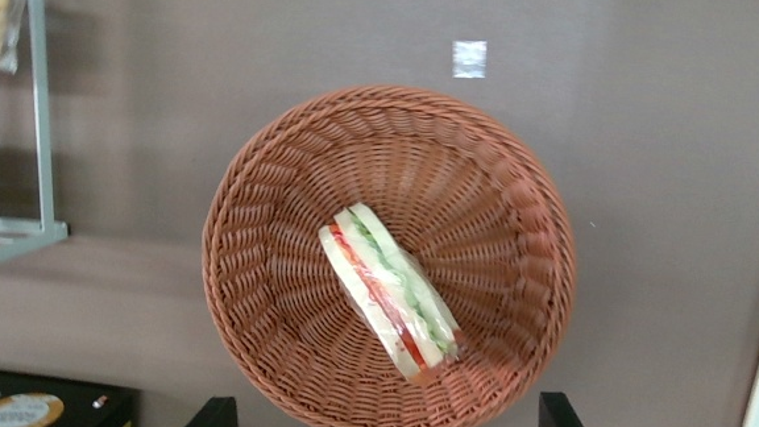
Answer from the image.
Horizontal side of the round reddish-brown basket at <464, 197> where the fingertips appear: left
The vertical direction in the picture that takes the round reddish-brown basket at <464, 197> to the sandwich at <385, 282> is down.
